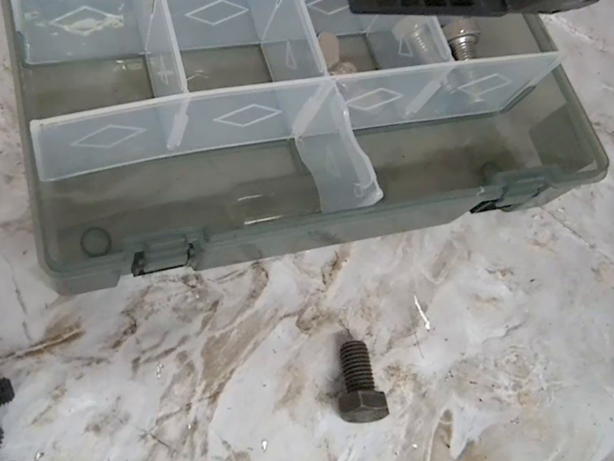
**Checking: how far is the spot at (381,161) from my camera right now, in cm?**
About 36.2 cm from the camera.

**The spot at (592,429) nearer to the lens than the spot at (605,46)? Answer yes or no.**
yes

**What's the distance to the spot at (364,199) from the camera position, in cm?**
Approximately 28.9 cm.

